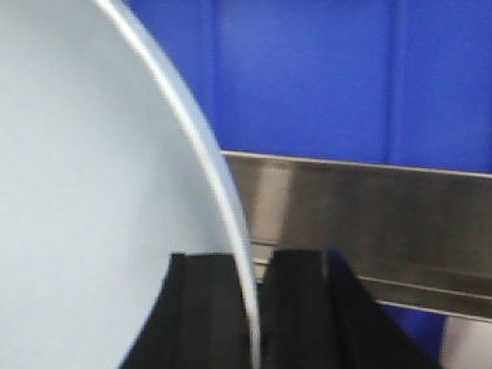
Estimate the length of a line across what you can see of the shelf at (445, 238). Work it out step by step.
Real span ~ 9.9 cm
Edges: (439, 313), (451, 172)
Apparent span = sqrt((451 - 439)**2 + (313 - 172)**2) = 142 px
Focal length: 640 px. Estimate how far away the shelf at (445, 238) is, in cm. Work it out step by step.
Depth = focal length * real span / apparent span = 640 * 9.9 / 142 = 44.6 cm
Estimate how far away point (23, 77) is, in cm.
14.2
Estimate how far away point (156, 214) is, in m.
0.140
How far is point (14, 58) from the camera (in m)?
0.141
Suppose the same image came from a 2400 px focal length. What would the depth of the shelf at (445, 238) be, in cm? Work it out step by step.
Depth = focal length * real span / apparent span = 2400 * 9.9 / 142 = 167.3 cm
